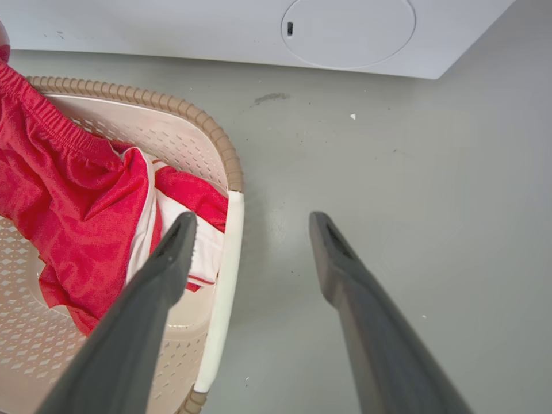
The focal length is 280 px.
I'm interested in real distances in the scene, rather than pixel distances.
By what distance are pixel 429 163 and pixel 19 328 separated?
0.483 meters

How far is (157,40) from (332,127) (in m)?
0.235

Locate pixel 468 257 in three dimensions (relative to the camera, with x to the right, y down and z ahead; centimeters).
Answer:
(21.0, 5.6, 33.3)

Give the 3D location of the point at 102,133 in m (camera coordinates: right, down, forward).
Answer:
(-0.168, -0.071, 0.260)

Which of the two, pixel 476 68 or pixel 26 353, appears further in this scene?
pixel 476 68

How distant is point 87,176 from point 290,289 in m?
0.244

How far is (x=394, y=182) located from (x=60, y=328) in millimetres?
408

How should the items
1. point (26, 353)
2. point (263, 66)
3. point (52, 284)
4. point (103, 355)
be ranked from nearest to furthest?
point (103, 355) → point (26, 353) → point (52, 284) → point (263, 66)

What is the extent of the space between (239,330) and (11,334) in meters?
0.232

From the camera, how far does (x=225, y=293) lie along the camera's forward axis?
7.07 inches

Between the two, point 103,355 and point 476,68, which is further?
point 476,68

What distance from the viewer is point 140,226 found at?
27.2 cm

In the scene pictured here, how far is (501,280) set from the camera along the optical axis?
1.078 ft

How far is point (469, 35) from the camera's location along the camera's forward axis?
26.0 centimetres

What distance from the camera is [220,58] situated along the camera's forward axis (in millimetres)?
341

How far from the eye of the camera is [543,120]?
0.356m

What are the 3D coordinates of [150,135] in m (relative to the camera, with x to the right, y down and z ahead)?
(-0.119, -0.068, 0.259)

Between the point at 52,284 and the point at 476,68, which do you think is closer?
the point at 52,284

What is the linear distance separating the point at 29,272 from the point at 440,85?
55.4cm

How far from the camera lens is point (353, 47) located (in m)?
0.295

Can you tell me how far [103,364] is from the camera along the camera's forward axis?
0.063 metres

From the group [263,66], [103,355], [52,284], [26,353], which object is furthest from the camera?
[263,66]

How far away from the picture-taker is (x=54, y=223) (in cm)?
28.1
